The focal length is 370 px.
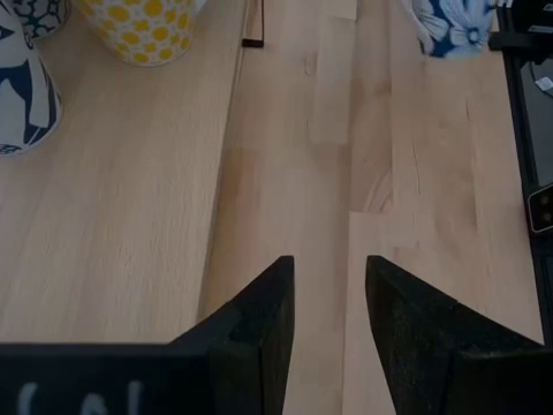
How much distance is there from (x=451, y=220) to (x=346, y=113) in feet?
0.56

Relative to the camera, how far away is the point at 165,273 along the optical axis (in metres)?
0.22

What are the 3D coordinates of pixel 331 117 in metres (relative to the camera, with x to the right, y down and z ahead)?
(0.065, -0.106, 0.434)

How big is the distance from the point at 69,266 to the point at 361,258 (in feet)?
0.84

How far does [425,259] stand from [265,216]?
0.17 m

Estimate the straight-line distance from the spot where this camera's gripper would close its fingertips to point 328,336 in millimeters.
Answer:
264

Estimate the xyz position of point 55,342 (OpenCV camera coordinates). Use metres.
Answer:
(-0.117, 0.072, 0.204)

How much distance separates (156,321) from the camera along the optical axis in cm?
20.9

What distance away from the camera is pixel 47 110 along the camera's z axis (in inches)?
9.45

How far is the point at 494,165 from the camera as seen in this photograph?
0.42 meters

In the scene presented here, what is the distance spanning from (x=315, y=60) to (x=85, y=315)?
38.2 centimetres

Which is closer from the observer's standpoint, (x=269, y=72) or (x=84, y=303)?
(x=84, y=303)

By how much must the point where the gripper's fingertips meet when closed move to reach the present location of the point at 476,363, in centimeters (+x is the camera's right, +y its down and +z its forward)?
(1.1, 0.2, -5.7)

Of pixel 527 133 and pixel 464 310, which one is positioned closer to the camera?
pixel 464 310

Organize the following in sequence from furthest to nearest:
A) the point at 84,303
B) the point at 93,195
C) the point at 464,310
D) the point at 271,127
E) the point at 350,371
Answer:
1. the point at 271,127
2. the point at 350,371
3. the point at 93,195
4. the point at 84,303
5. the point at 464,310

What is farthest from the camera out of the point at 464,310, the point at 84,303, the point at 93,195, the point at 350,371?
the point at 350,371

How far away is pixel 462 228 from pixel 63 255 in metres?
0.36

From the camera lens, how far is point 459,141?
0.43 m

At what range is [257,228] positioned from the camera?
1.264ft

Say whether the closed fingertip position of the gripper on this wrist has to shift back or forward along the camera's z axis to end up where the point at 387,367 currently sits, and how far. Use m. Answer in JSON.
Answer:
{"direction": "back", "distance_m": 0.022}

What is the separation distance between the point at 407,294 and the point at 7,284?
0.23 m

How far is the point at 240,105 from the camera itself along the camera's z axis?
0.44m

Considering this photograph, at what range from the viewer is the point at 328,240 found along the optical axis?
1.253ft

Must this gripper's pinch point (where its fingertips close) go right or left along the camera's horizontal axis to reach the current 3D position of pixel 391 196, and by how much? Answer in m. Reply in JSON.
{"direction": "right", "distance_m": 0.108}

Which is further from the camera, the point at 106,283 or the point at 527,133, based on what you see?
the point at 527,133

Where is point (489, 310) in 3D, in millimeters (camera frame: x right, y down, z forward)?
(215, 104, 360)

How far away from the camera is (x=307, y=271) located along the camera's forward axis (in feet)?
1.22
